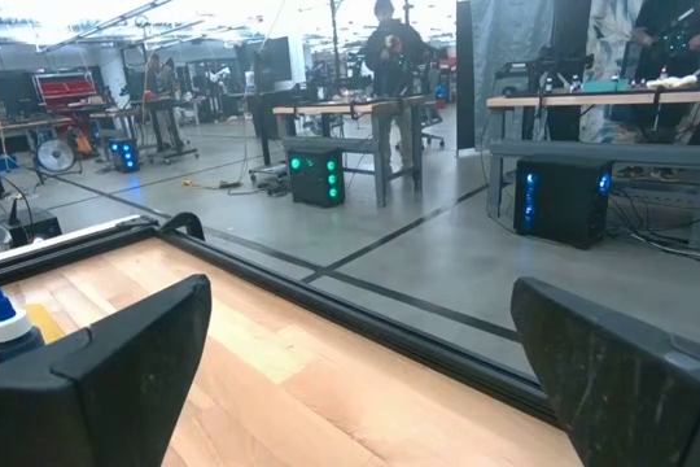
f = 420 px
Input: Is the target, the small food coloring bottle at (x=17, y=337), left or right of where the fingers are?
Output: Left, that's it.
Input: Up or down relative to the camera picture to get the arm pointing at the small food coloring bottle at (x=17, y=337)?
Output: Down, in the image.
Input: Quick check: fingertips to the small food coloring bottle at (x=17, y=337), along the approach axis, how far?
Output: That'd be 17.9 cm.
